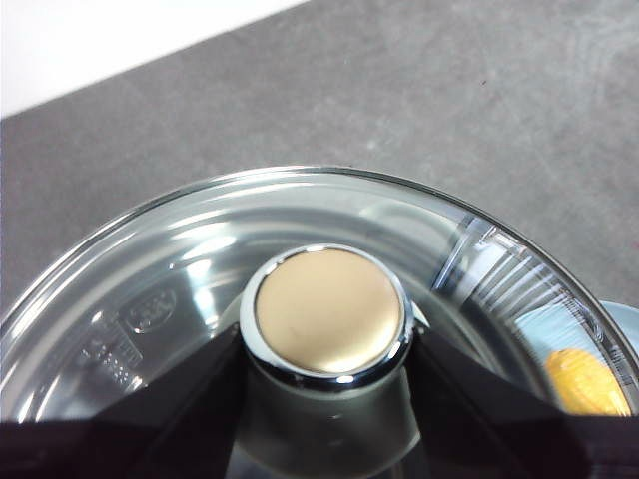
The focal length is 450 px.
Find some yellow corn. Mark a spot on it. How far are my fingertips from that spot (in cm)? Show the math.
Where the fingertips would meet: pixel (326, 331), depth ≈ 13.3 cm
Yellow corn: pixel (584, 379), depth ≈ 16.4 cm
Forward = object depth - fingertip depth = 16.4 - 13.3 = 3.1 cm
Right of the fingertips ≈ 9.3 cm
Down from the fingertips ≈ 2.3 cm
Straight-line distance = sqrt(forward^2 + right^2 + down^2) = sqrt(3.1^2 + 9.3^2 + 2.3^2) = 10.1 cm
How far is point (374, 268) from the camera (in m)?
0.11
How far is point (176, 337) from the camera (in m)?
0.20
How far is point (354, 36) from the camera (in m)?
0.61
